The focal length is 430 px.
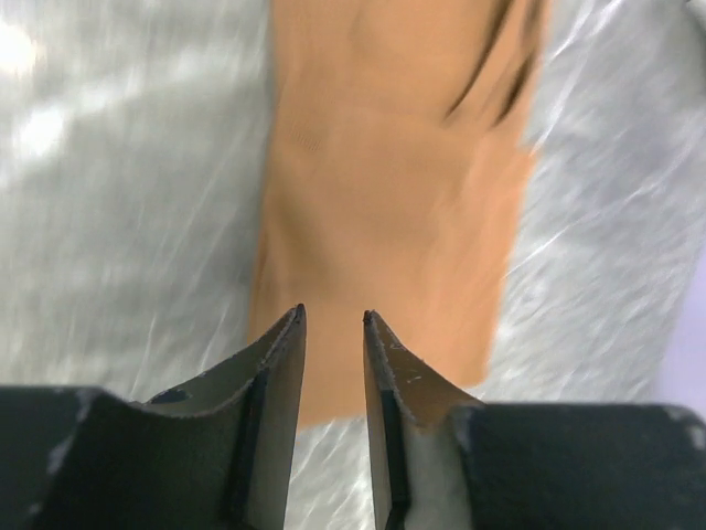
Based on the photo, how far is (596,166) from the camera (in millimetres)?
374

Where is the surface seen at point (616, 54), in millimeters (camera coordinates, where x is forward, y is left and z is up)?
(346, -215, 173)

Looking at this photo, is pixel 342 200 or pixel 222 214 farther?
pixel 342 200

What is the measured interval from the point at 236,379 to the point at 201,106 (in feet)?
0.472

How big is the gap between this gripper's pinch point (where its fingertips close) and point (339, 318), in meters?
0.111

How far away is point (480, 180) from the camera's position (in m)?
0.296

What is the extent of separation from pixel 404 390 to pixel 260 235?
0.153 meters

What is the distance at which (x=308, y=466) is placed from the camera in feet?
0.914

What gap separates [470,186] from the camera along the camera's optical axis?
292mm

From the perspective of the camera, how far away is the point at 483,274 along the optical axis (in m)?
0.322

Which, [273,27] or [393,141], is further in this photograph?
[393,141]

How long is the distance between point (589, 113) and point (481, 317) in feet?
0.622

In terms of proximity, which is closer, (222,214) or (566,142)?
(222,214)

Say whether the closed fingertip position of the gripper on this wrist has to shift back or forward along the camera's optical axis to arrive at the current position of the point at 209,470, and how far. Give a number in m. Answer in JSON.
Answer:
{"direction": "back", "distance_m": 0.093}

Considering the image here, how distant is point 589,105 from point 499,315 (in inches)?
7.25

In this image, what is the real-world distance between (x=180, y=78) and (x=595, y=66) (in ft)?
1.035

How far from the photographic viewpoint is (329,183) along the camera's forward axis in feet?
0.760

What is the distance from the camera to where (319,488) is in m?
0.289

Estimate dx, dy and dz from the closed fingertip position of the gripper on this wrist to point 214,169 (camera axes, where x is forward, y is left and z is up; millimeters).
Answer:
(47, 57, 63)

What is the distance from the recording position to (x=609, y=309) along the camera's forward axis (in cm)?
46.3

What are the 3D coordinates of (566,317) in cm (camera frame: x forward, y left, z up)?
(41.5, -20.8, -4.8)

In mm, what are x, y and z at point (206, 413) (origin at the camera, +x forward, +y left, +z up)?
(55, 19, -19)

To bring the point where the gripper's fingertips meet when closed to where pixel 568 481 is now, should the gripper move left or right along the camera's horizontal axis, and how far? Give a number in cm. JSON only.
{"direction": "right", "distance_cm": 2.1}

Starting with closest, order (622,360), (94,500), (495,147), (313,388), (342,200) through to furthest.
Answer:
(94,500) < (342,200) < (313,388) < (495,147) < (622,360)

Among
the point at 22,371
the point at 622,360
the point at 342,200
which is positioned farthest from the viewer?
the point at 622,360

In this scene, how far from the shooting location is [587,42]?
0.321 meters

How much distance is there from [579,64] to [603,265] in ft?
0.660
